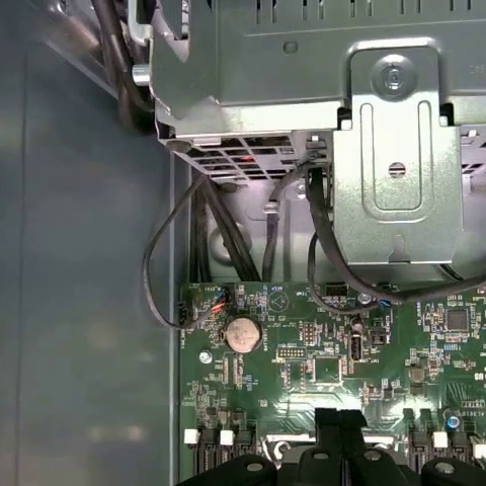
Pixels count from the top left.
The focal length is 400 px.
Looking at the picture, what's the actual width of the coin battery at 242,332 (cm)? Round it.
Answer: 2 centimeters
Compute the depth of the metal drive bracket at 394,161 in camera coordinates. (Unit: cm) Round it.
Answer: 15 centimeters
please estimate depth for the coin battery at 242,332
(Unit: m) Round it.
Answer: 0.23 meters
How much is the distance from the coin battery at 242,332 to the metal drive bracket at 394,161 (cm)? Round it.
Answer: 13 centimeters
